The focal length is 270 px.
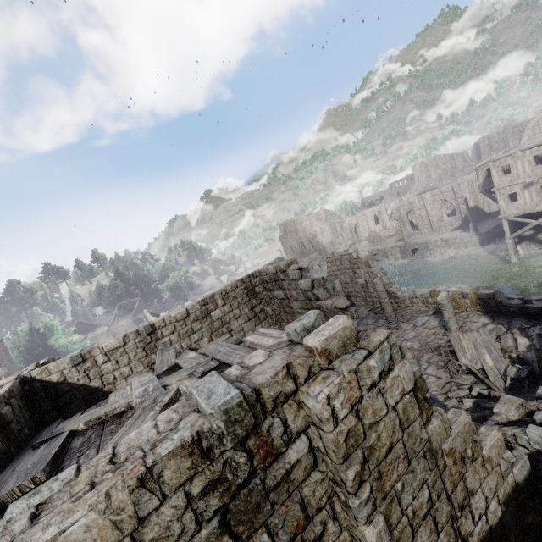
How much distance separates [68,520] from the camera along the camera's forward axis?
1887 mm

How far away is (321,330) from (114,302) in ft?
258

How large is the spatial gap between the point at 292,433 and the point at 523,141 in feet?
223

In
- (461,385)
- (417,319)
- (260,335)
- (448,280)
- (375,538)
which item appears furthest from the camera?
(448,280)

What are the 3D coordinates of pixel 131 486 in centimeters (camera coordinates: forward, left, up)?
(204, 105, -162)

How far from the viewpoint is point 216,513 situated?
2322 mm

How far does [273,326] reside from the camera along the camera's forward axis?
13.6 meters

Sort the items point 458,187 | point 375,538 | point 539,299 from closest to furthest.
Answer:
point 375,538 → point 539,299 → point 458,187

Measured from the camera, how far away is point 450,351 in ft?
42.2

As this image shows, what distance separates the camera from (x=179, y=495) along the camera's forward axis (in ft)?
7.20

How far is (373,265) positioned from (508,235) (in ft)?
59.9

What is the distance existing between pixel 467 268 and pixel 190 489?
36.5 metres

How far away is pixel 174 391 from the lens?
5137 mm

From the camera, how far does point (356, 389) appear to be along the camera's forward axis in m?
2.79

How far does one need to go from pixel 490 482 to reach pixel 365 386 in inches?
149

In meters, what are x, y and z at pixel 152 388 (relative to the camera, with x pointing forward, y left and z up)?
(6.59, 2.90, -2.85)

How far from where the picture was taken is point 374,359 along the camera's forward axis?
295cm

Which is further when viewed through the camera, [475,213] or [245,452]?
[475,213]

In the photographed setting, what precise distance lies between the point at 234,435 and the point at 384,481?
1788 mm

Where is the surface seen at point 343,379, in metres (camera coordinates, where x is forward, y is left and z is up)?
(2.71, -0.73, -1.09)

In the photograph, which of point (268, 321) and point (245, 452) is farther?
point (268, 321)

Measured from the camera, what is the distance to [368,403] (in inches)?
113

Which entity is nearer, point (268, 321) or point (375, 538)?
point (375, 538)
